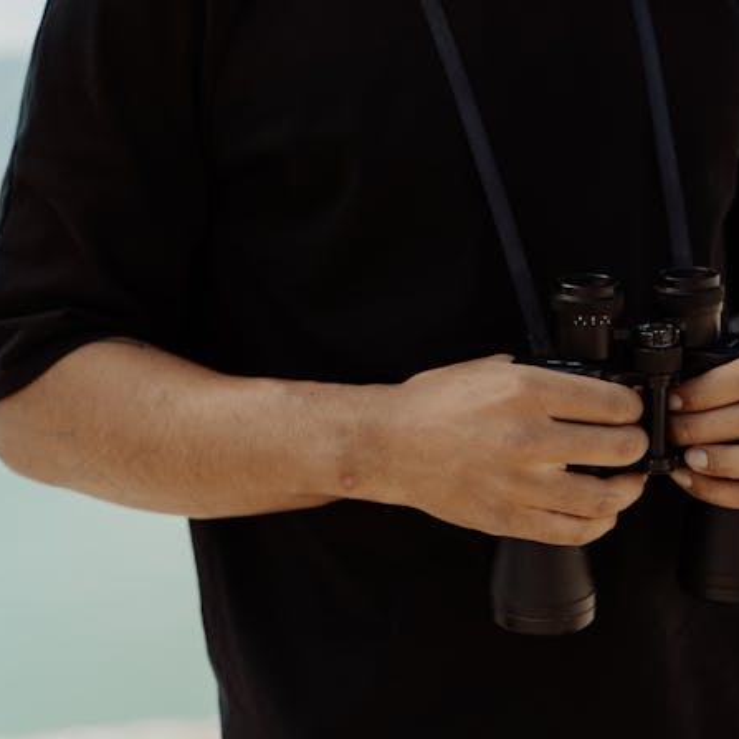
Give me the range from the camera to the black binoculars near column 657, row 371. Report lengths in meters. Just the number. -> 1.171
